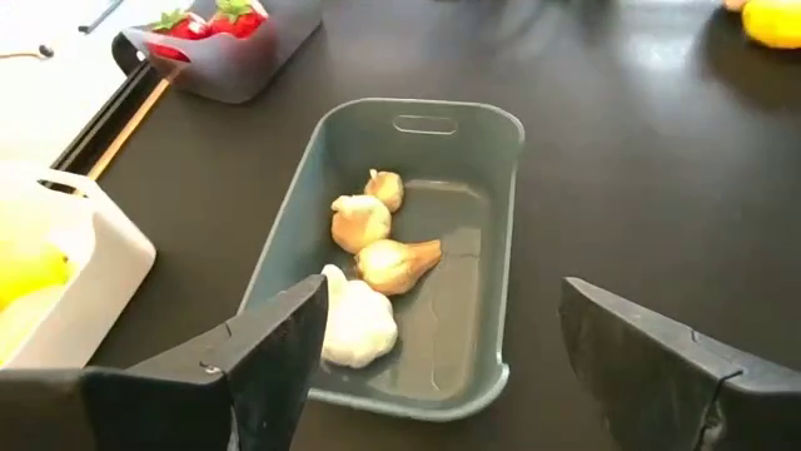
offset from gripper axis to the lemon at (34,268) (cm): 29.6 left and 7.8 down
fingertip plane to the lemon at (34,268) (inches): 7.2
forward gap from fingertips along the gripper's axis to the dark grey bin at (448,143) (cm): 21.7
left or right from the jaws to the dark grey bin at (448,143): right
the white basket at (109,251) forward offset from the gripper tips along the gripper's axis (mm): 172
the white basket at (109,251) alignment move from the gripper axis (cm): 22.5 left and 5.8 down
